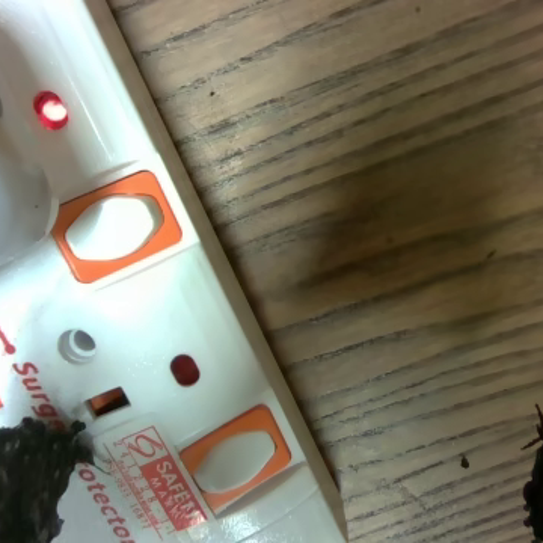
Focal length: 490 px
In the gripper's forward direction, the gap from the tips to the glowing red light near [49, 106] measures 1.9 cm.
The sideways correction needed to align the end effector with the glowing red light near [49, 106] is 4.5 cm left.
